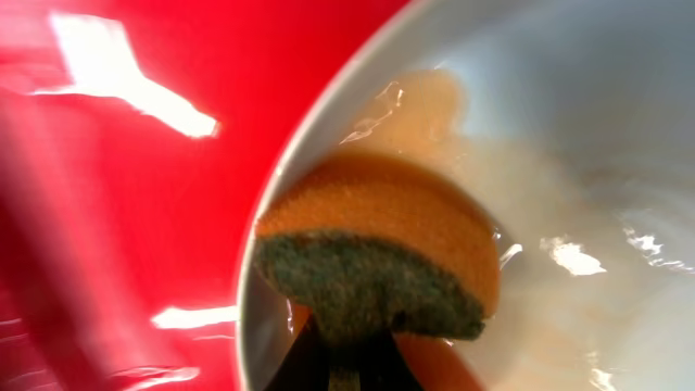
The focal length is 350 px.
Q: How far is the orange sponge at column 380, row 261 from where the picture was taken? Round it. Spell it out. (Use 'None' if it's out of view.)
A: Three inches
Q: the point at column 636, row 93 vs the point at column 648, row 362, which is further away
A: The point at column 648, row 362
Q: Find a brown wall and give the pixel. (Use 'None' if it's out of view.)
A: None
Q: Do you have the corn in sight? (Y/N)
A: N
